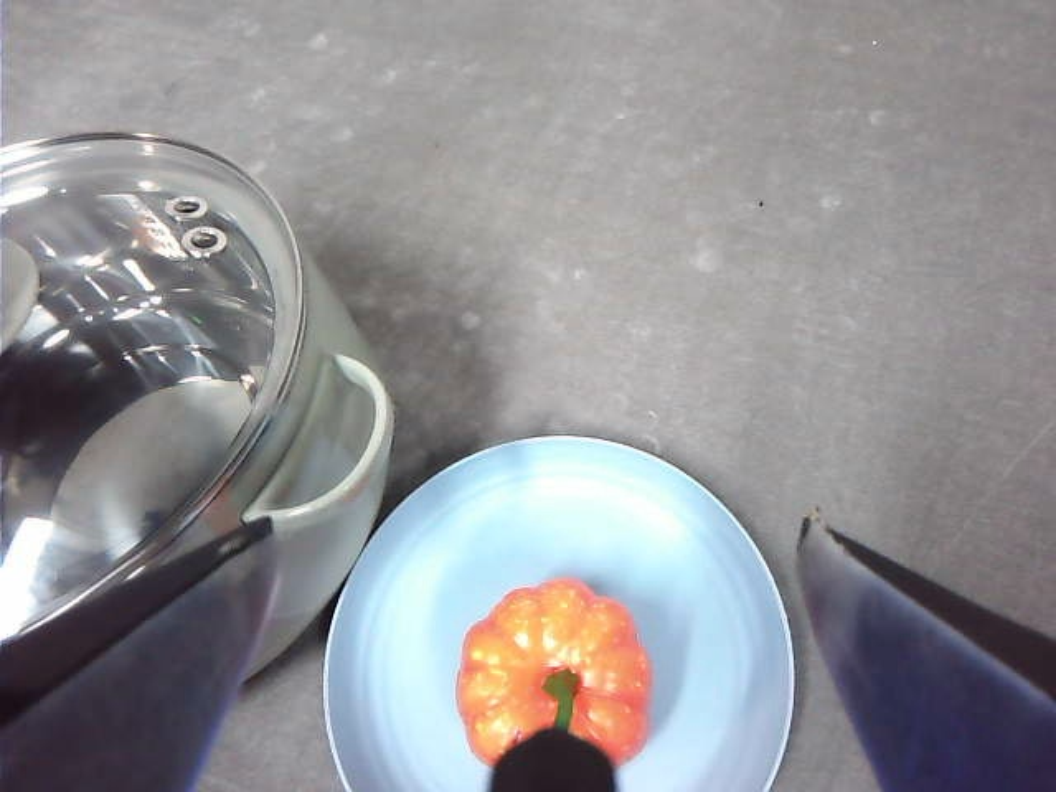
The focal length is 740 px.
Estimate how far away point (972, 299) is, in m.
0.41
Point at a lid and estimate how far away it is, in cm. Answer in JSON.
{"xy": [116, 330], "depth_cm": 38.4}
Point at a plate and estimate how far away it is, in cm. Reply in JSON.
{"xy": [545, 497], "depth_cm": 37.2}
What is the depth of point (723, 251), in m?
0.45
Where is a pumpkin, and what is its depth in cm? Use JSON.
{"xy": [553, 662], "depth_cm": 28.4}
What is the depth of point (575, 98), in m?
0.53
